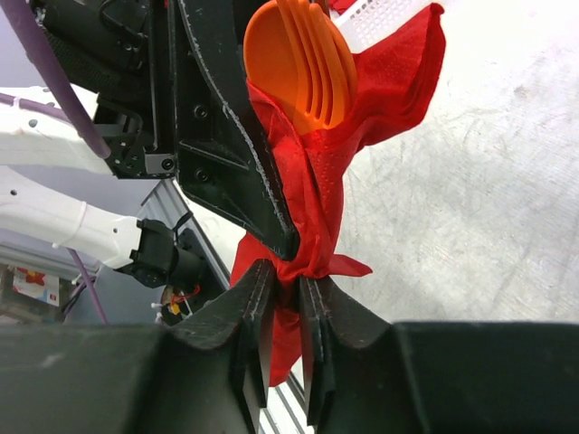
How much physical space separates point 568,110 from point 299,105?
1.342 ft

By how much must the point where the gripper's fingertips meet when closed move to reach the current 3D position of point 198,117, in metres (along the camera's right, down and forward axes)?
(-0.037, -0.062, 0.009)

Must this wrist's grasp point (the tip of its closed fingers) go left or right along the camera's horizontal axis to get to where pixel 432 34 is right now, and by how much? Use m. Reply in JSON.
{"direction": "right", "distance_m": 0.043}

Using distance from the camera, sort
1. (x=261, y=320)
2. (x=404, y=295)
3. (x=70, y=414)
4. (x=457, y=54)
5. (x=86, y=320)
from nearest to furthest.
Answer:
(x=70, y=414)
(x=261, y=320)
(x=404, y=295)
(x=457, y=54)
(x=86, y=320)

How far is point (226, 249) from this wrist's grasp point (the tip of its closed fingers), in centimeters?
46.6

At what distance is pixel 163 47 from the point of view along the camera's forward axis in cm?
15.7

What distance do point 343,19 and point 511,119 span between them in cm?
37.5

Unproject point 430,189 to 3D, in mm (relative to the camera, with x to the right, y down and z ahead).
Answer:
(175, -32, 437)

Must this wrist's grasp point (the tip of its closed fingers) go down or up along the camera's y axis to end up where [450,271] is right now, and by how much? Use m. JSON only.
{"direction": "down", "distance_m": 0.042}

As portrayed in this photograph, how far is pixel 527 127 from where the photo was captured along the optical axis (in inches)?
15.65

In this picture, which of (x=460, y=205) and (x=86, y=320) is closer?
(x=460, y=205)

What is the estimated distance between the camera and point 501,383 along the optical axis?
0.097ft

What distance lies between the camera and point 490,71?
45.1cm

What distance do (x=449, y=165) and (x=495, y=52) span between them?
6.62 inches

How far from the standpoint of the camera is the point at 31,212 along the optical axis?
0.40 m

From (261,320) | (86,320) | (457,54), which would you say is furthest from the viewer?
(86,320)

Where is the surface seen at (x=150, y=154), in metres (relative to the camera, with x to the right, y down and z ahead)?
(-0.067, -0.030, 0.174)

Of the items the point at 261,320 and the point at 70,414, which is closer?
the point at 70,414

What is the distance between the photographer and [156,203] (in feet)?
2.59

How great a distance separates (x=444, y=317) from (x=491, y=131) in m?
0.23

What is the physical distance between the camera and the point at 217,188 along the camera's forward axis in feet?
0.55

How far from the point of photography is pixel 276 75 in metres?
0.11

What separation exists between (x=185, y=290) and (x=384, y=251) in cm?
32.8

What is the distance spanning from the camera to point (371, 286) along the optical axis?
43.1 centimetres

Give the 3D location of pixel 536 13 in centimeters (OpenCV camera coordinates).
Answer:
(31.6, -25.7, 44.7)

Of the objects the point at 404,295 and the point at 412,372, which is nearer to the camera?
the point at 412,372

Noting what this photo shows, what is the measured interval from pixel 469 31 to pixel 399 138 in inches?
7.22
